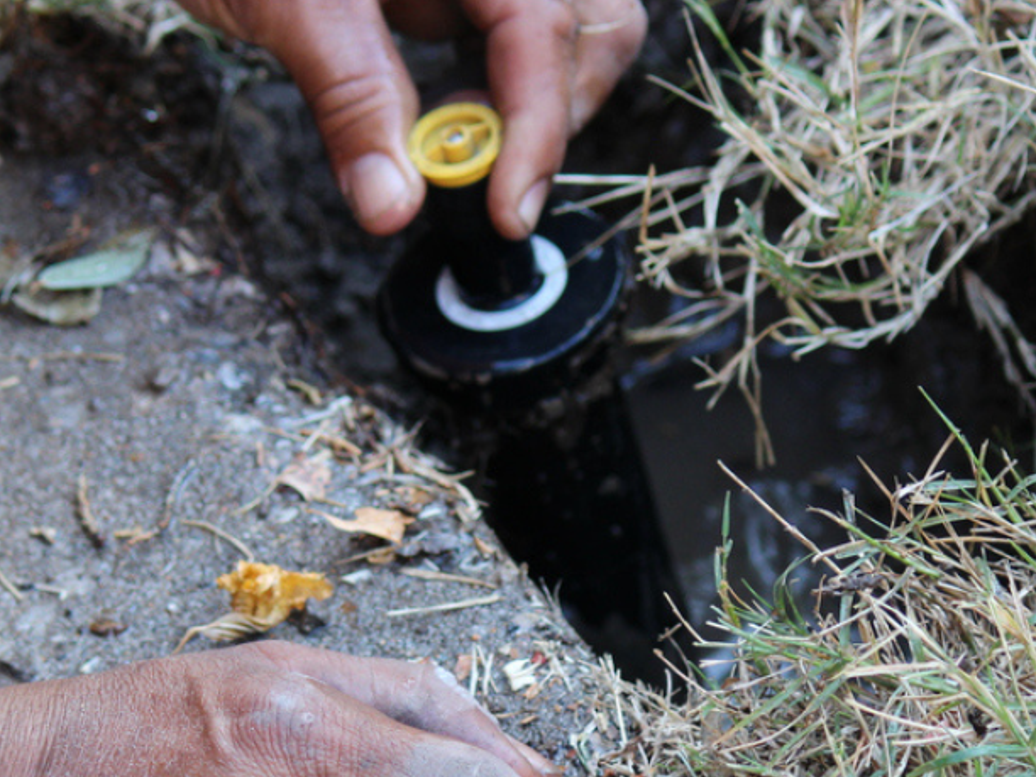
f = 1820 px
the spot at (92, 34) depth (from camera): 18 in
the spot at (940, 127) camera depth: 15 in
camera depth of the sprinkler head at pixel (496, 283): 16 in
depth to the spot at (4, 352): 16 in
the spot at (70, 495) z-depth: 15 in
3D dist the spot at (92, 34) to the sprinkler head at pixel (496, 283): 5 in
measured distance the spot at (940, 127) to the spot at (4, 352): 8 in
